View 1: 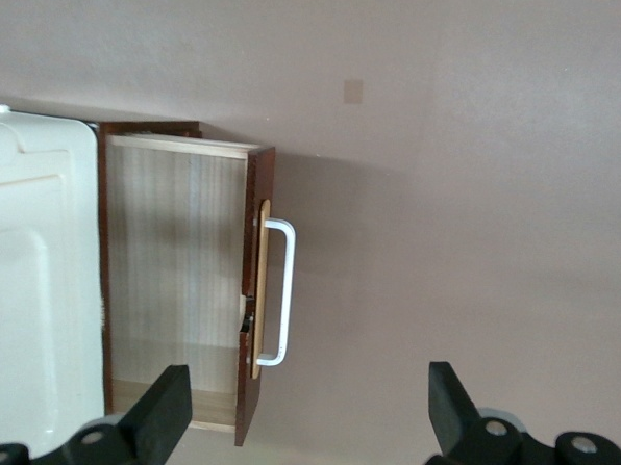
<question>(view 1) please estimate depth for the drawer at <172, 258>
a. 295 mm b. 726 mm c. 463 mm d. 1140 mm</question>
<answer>c</answer>
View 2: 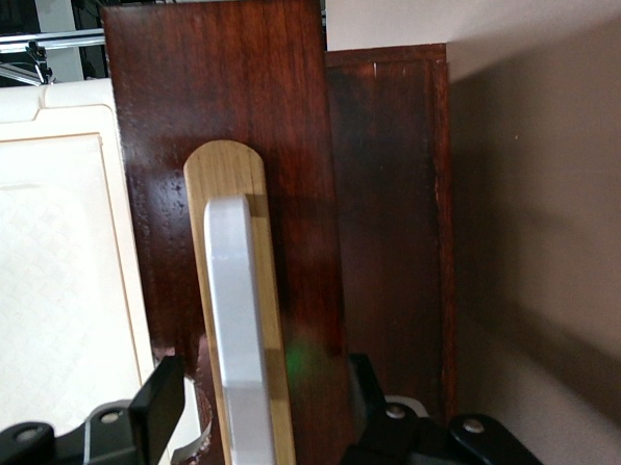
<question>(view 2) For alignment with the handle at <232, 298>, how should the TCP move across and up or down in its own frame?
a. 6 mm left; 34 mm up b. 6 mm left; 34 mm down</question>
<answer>a</answer>
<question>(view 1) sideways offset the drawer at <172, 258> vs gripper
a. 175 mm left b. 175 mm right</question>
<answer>a</answer>
